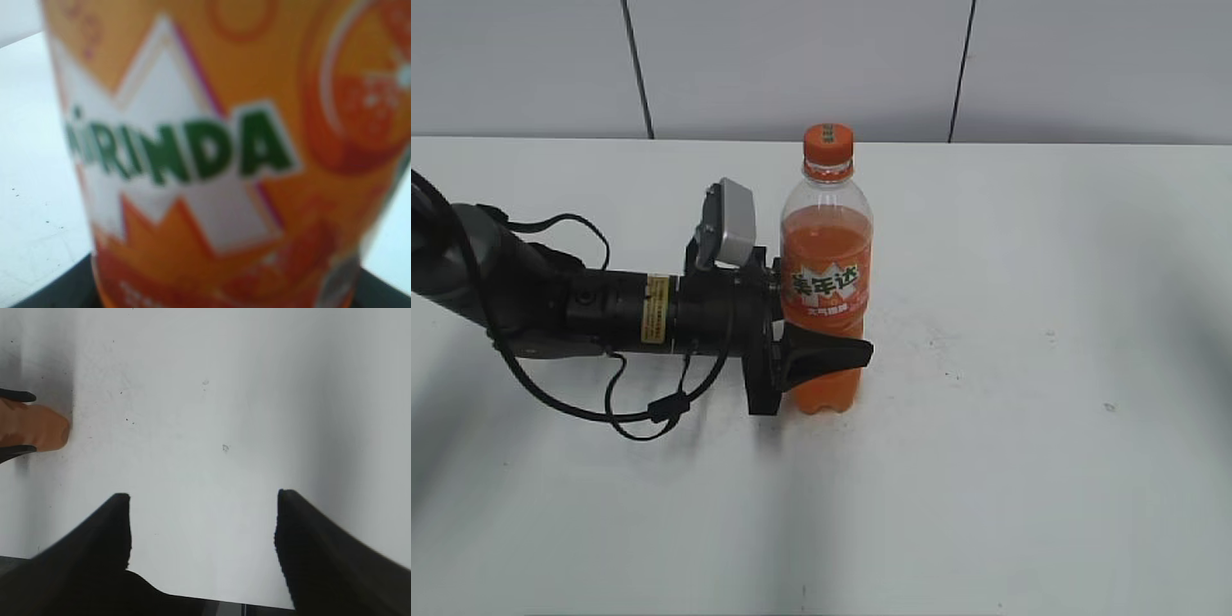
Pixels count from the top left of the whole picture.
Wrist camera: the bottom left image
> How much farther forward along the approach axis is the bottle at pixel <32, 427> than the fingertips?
Approx. 0.243 m.
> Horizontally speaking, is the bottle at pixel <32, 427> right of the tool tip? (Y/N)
N
